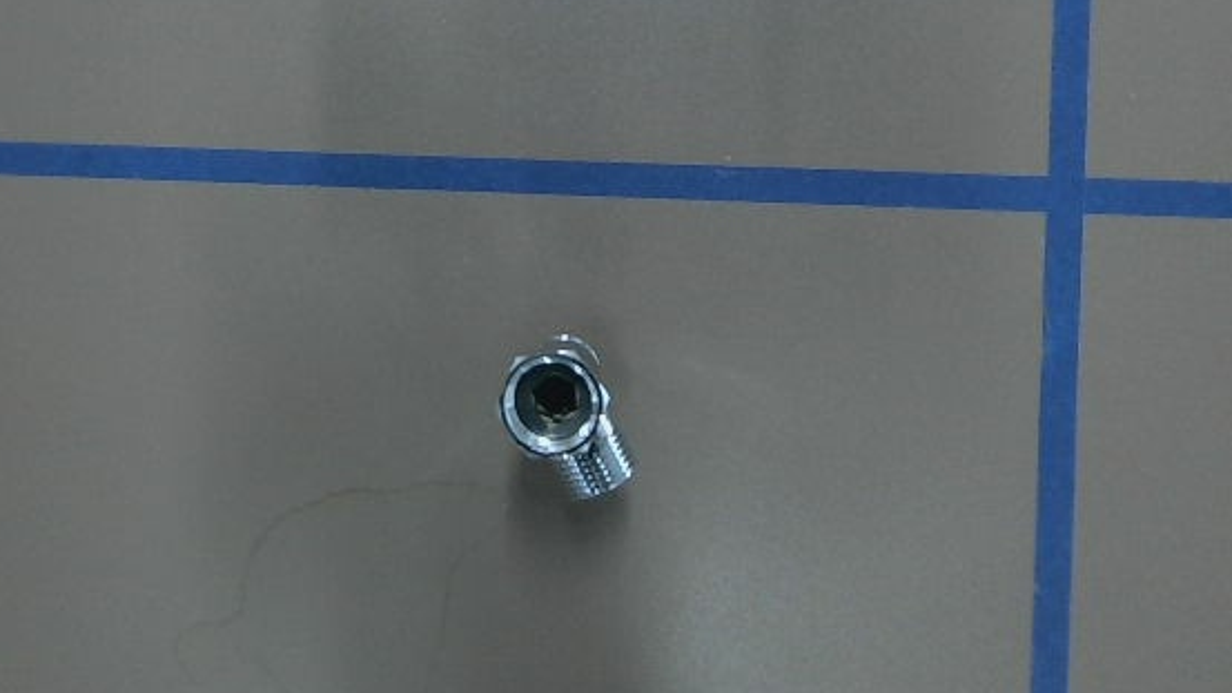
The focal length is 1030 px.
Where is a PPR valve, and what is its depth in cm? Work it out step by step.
Pixel: (558, 402)
Endpoints: (513, 438), (610, 405)
Size in pixels = √((610 − 513)² + (438 − 405)²) = 102 px
True size ≈ 2.4 cm
Depth = focal length × true size ÷ size in pixels = 1030 × 2.4 ÷ 102 = 24.2 cm
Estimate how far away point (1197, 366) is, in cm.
28.5
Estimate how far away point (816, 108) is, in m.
0.294
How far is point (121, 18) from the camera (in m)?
0.310
